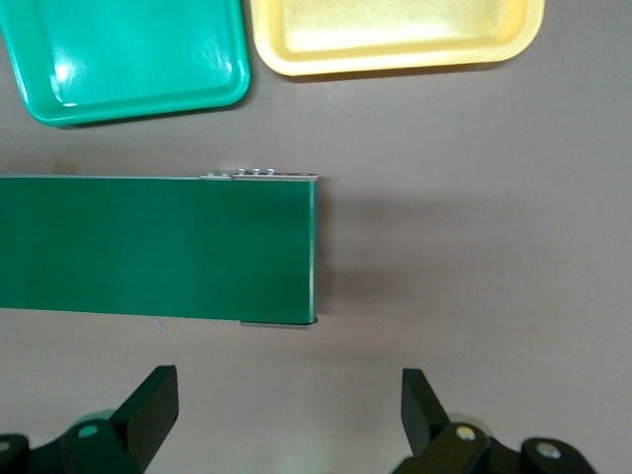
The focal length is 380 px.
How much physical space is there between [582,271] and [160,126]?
50.0 cm

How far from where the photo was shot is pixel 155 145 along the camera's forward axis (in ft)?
1.421

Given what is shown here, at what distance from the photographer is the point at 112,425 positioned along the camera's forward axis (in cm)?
11.3

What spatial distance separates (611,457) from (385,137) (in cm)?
50.1

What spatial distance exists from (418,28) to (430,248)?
22.9cm

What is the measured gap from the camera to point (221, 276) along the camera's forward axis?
0.393 metres

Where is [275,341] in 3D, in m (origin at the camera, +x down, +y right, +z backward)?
(0.131, -0.055, -0.487)

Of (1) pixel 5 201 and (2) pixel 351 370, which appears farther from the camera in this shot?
(2) pixel 351 370

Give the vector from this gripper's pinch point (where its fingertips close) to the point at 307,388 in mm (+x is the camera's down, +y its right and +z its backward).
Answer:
(138, -3, -339)

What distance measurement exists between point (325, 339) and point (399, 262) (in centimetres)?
13.6

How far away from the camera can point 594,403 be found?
46.9 cm

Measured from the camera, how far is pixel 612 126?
0.382m

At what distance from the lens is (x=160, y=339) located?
50.4 cm

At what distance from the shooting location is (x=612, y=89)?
373 mm

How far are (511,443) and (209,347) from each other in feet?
1.362

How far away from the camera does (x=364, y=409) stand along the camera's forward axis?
50.3cm

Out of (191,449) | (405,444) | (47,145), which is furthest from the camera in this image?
(191,449)

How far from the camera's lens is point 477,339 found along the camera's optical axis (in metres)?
0.460

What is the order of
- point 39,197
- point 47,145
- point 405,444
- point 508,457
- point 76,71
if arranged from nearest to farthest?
1. point 508,457
2. point 39,197
3. point 76,71
4. point 47,145
5. point 405,444

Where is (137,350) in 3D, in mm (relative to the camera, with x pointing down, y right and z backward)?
(150, -243, -512)

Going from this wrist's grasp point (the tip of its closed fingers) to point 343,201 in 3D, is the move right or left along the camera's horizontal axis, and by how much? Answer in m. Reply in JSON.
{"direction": "right", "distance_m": 0.039}

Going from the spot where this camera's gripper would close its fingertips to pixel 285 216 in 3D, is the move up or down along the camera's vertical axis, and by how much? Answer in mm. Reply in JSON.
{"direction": "up", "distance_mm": 81}

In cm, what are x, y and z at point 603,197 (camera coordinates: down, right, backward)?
(-4.4, 30.3, -40.1)

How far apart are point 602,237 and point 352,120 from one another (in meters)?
0.301

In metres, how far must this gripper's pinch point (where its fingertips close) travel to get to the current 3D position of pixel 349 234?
0.287

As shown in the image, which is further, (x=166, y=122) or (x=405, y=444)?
(x=405, y=444)

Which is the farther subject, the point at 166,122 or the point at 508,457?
the point at 166,122
